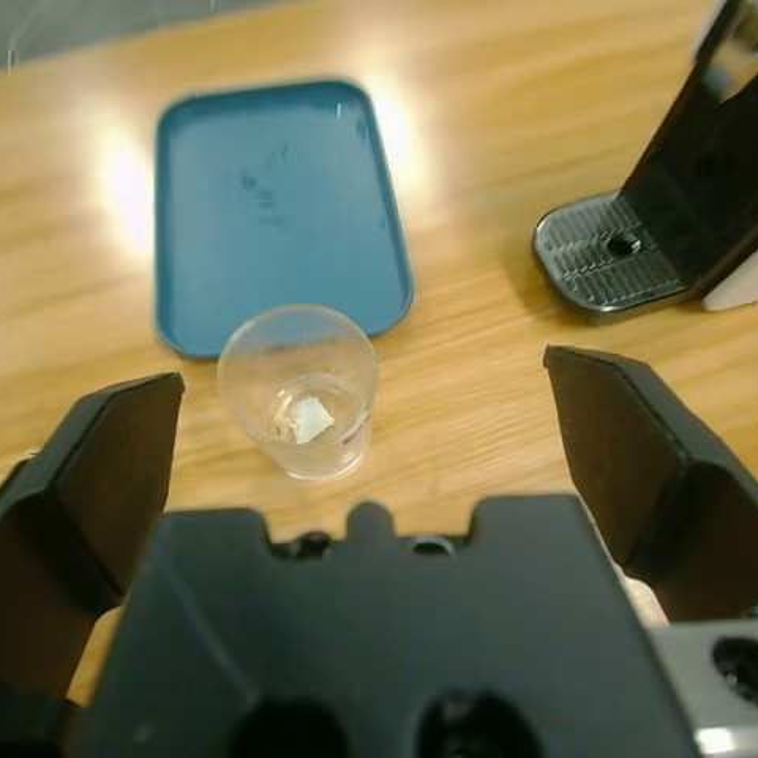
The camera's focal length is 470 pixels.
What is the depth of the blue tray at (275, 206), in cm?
34.0
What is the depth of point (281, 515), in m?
0.269
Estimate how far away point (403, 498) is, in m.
0.271
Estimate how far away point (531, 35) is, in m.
0.412
